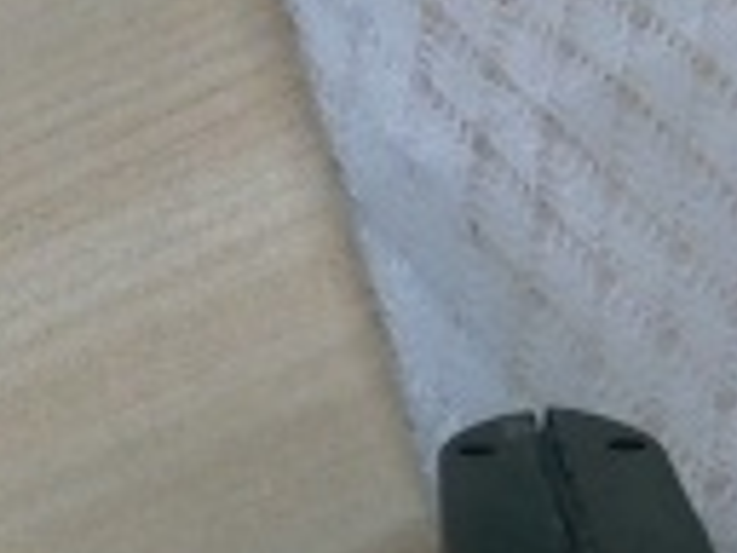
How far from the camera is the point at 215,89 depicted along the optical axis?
0.121m

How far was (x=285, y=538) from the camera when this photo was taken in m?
0.112

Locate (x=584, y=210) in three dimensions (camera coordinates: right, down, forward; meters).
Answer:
(0.020, -0.006, 0.117)

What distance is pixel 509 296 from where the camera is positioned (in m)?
0.116

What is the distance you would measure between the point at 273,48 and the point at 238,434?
3.7 centimetres

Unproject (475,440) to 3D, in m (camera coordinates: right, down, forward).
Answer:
(0.008, 0.012, 0.092)

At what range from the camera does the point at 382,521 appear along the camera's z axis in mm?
113

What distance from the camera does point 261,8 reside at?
12.3 centimetres

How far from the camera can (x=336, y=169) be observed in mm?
119

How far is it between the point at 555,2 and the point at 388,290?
3.2cm

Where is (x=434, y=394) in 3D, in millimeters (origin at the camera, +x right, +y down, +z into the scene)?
(6, 11, 115)

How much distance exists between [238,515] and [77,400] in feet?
0.059

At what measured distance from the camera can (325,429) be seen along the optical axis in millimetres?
114

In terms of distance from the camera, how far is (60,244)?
118 millimetres

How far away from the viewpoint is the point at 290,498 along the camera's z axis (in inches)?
4.44
